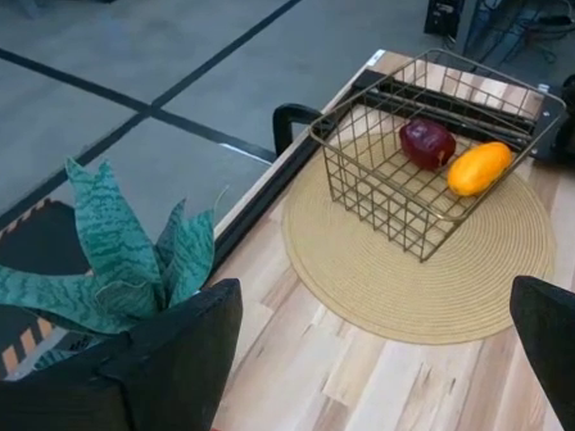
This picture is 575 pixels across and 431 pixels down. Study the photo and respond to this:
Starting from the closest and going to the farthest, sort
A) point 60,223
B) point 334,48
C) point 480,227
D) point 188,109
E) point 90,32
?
point 480,227, point 60,223, point 188,109, point 334,48, point 90,32

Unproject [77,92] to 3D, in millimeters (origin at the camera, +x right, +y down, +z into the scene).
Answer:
(-1169, -689, 2508)

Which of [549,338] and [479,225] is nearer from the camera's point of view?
[549,338]

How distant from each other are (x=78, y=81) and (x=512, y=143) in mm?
2594

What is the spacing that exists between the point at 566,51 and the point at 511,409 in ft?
9.103

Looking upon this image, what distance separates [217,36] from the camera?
2871mm

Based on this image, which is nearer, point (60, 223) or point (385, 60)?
point (385, 60)

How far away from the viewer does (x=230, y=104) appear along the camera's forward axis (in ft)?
7.665

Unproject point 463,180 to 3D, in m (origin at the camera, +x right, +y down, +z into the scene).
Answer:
(0.243, -0.049, 0.548)

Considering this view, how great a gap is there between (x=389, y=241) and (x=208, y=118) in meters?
1.888

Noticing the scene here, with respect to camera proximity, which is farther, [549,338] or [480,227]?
[480,227]

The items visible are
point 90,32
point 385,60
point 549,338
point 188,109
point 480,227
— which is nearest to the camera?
point 549,338

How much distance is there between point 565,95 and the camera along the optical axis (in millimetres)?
561

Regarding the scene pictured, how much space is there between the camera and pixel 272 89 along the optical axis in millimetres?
2419

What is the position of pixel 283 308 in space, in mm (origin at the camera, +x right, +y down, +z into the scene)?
(-4, 111, 497)

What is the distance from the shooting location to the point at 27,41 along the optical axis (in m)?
2.948

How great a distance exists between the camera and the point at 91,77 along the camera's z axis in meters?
2.610

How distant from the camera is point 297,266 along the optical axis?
0.533 meters

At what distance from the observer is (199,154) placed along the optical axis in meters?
2.079

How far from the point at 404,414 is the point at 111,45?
305.2 cm

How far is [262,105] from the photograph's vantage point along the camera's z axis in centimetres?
230.9

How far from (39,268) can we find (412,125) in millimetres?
1529

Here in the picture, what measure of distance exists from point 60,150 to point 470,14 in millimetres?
2240
